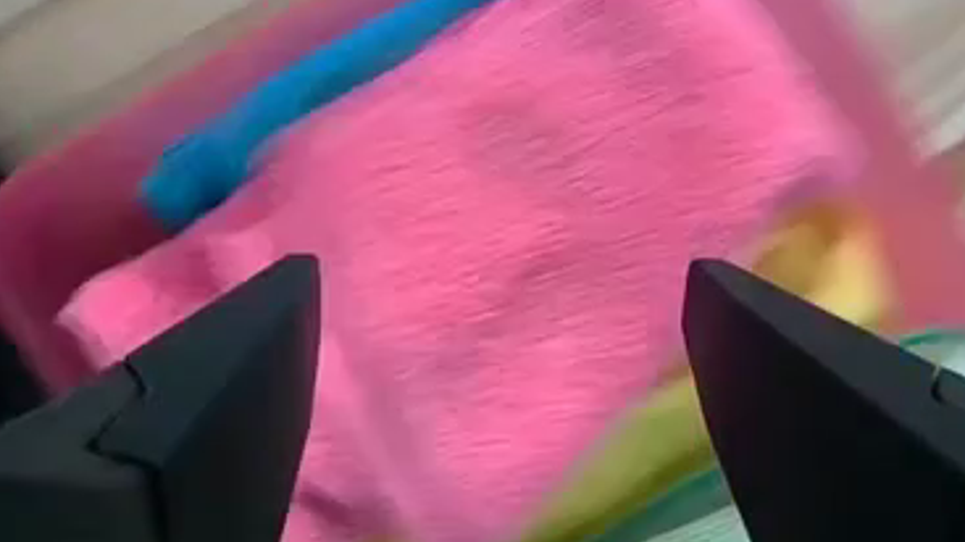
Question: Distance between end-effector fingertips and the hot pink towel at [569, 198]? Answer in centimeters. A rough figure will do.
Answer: 7 centimeters.

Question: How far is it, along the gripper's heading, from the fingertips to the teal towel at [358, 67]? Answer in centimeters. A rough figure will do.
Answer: Roughly 10 centimeters ahead of the tips.

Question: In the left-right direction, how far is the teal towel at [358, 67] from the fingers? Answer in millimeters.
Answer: That's 30 millimeters to the left.

